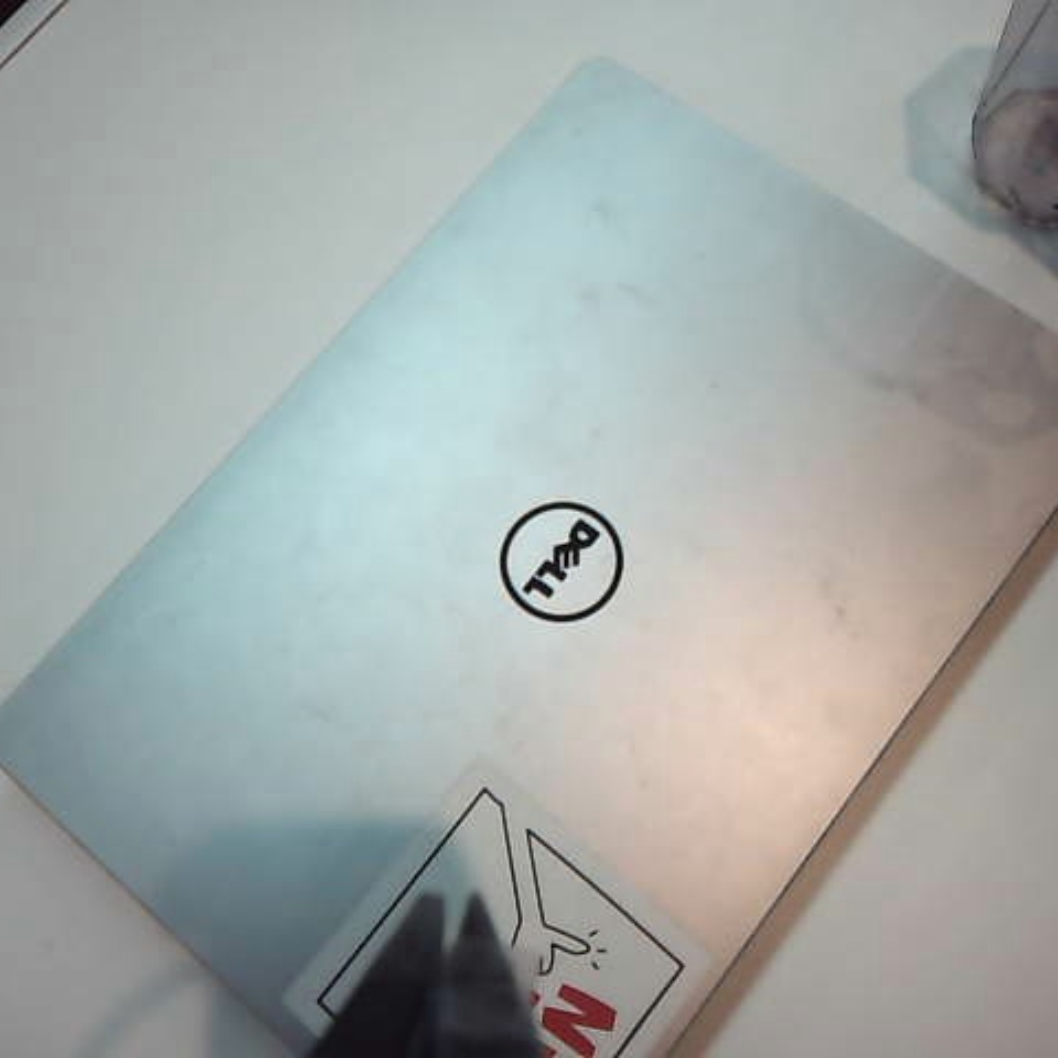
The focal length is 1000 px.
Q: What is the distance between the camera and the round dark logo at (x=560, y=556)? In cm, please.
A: 32.4 cm
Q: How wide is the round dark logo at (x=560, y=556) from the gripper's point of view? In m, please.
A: 0.039 m
